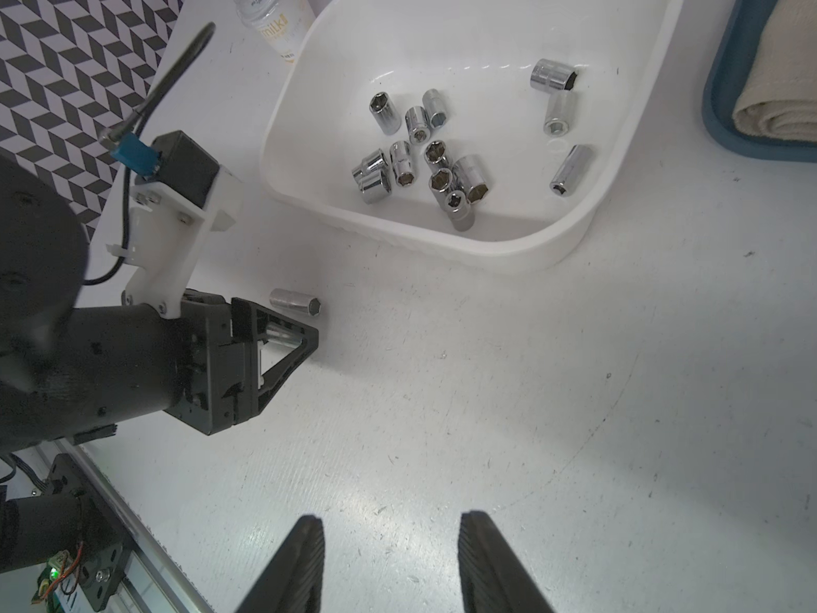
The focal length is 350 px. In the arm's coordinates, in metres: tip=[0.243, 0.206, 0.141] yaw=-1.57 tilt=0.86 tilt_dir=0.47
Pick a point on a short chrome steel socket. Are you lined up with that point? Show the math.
Short chrome steel socket: pixel (383, 107)
Going straight down, the gripper lands at: (470, 474)
Error right in the image: about -0.042 m
Error up in the image: about 0.249 m
Image right, in the arm's axes = (cos(yaw), sin(yaw)) = (cos(-1.57), sin(-1.57)) = (0.001, -1.000)
Image up, in the arm's axes = (-sin(yaw), cos(yaw)) = (1.000, 0.001)
Move = error right * image right + error up * image up = -0.042 * (0.001, -1.000) + 0.249 * (1.000, 0.001) = (0.249, 0.042) m
Target = tip + move = (0.243, 0.206) + (0.249, 0.042) = (0.492, 0.248) m
Length of the move = sqrt(0.249^2 + 0.042^2) = 0.253 m
Lined up (within 0.02 m)? 0.253 >= 0.02, so no
